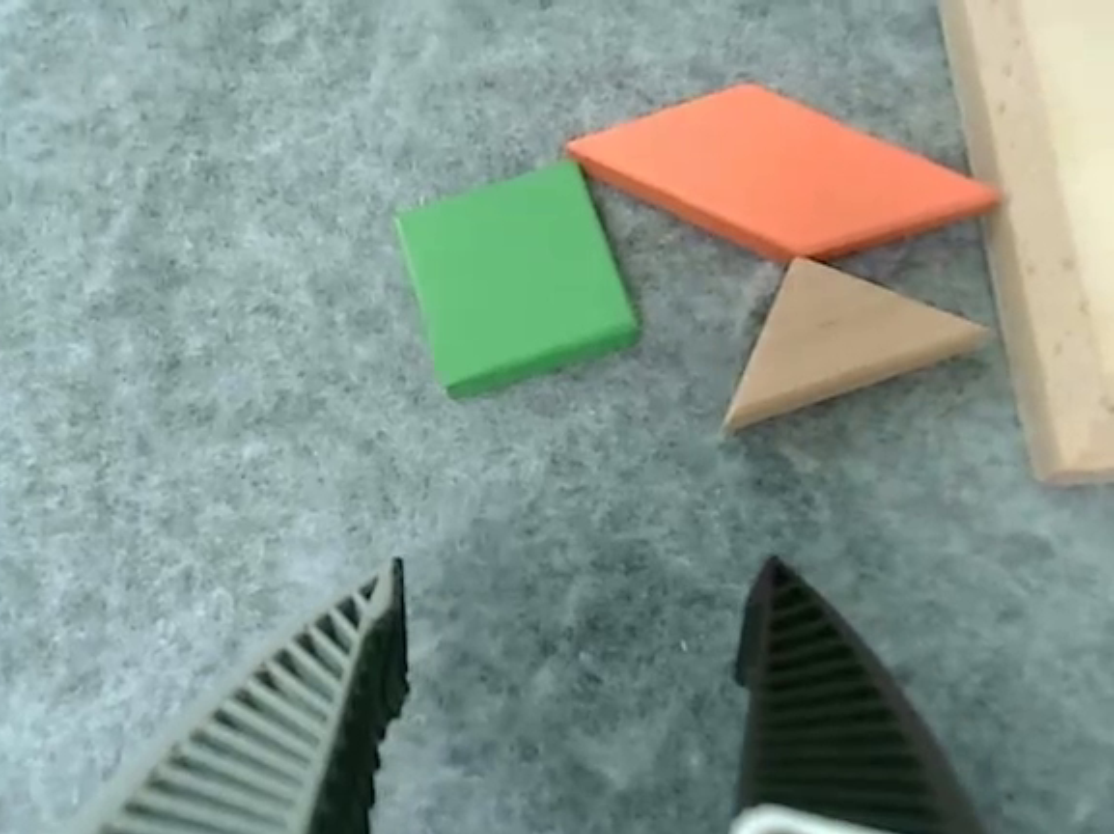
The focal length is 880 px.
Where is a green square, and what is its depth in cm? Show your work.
Position in the image: (516, 277)
Edges: (419, 308), (613, 249)
Size in pixels = √((613 − 419)² + (308 − 249)²) = 203 px
Real size ≈ 3.3 cm
Depth = focal length × real size ÷ size in pixels = 880 × 3.3 ÷ 203 = 14.3 cm
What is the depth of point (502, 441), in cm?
14.4
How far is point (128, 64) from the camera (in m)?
0.165
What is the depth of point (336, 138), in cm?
15.8
